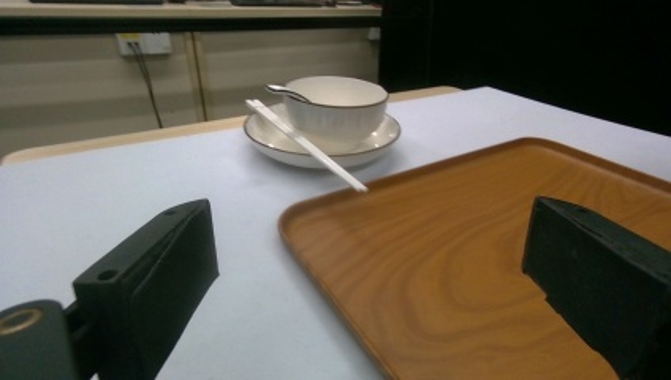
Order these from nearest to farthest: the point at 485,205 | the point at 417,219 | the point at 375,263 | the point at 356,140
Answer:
the point at 375,263 → the point at 417,219 → the point at 485,205 → the point at 356,140

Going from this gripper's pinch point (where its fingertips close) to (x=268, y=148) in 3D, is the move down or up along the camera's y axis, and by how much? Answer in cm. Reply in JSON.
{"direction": "up", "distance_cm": 5.0}

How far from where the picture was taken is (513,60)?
41.93 inches

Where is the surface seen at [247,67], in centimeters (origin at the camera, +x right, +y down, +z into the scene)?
(-40.3, -56.2, 156.6)

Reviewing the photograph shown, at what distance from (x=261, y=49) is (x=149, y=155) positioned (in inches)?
52.67

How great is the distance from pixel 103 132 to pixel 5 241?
1.296 m

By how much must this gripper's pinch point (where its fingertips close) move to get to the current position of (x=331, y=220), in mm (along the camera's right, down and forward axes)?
(-13, 18, 171)

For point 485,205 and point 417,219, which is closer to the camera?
point 417,219

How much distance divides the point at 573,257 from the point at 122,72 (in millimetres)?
1549

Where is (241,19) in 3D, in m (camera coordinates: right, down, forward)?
(-0.388, -0.700, 1.403)

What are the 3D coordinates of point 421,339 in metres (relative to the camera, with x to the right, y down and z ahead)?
(0.049, 0.085, 0.195)

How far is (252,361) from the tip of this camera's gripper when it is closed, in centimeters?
12.0

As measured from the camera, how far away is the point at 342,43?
178.9 cm

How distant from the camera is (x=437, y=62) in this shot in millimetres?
1341

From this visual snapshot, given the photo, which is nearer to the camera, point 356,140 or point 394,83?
point 356,140

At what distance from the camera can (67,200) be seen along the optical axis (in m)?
0.299

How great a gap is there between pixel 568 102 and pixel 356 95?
2.715ft

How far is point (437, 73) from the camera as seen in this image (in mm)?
1354

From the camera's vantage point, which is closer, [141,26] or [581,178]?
[581,178]

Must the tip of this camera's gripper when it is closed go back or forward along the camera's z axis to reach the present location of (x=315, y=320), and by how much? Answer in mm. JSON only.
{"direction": "forward", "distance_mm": 92}

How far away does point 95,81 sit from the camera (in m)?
1.247

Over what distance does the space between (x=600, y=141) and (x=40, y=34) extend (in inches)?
59.33

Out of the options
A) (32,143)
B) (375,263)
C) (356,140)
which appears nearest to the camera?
(375,263)

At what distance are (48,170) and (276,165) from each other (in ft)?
0.741

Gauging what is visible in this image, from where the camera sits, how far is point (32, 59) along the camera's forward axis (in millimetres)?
1125

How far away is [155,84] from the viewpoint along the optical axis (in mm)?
1373

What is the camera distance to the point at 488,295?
225 mm
